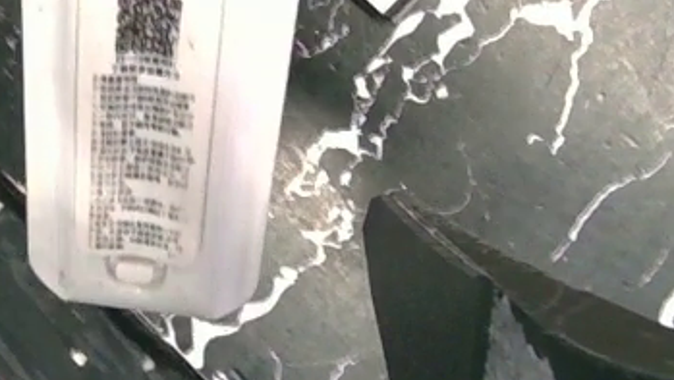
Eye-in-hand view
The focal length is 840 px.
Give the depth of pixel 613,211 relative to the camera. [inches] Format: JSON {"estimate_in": 12.4}
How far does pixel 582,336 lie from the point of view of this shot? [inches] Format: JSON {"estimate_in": 3.5}
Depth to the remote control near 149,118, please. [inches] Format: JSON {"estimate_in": 5.6}
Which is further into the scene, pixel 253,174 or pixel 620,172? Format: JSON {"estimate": "pixel 620,172"}
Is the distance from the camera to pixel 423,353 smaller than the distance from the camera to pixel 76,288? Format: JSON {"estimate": true}
